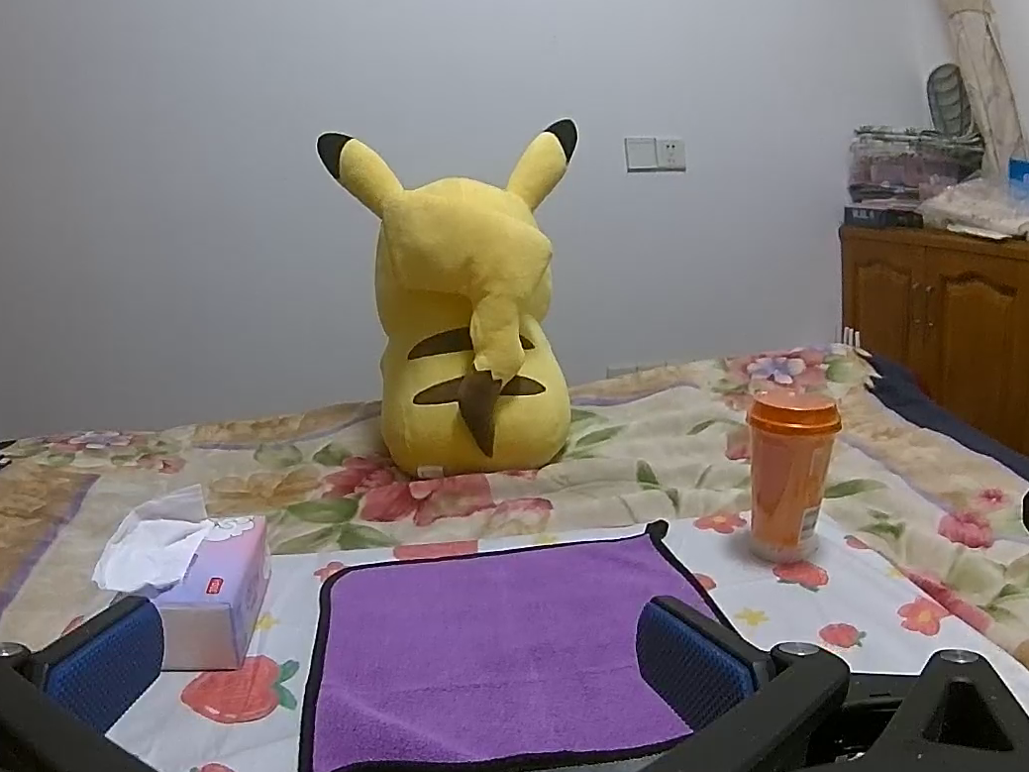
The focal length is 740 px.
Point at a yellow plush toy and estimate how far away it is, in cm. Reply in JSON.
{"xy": [472, 379], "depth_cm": 82.6}
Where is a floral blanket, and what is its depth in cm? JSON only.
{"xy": [659, 437], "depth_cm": 94.3}
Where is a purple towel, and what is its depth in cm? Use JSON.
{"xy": [494, 656], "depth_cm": 48.3}
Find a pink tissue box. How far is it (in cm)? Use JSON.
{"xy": [208, 611], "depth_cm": 47.8}
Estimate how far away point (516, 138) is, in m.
1.761
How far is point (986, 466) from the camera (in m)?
0.700
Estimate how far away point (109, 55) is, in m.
1.632
